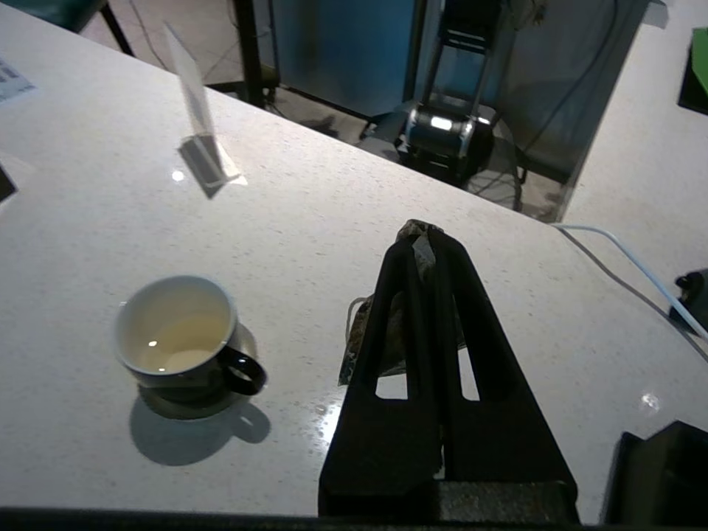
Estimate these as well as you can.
**Question:** From where the camera sits, does the surface at x=310, y=309 lie nearer than the surface at x=268, y=496? Answer yes or no.
**Answer:** no

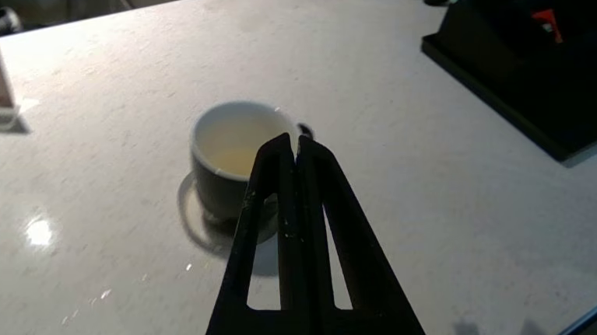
**Question:** From where the camera sits, does the surface at x=356, y=42 lie nearer than the surface at x=546, y=162? Answer yes or no.
**Answer:** no

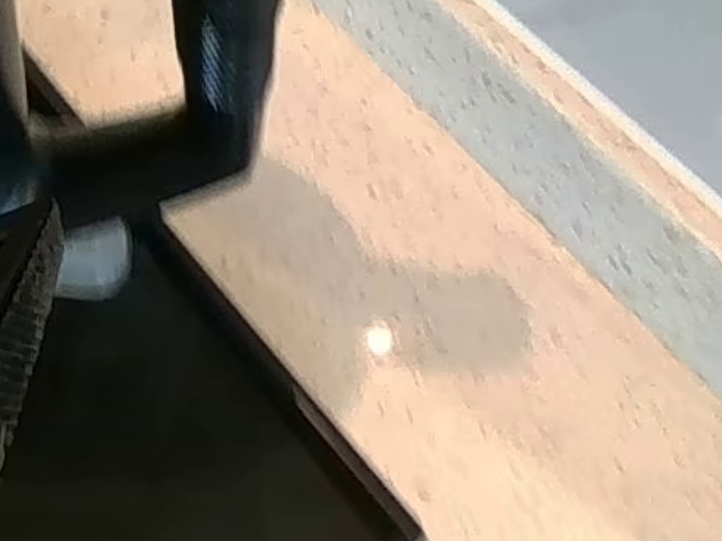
**Question:** From where the camera sits, does the surface at x=478, y=284 lie nearer than the surface at x=119, y=513? Answer yes or no.
**Answer:** no

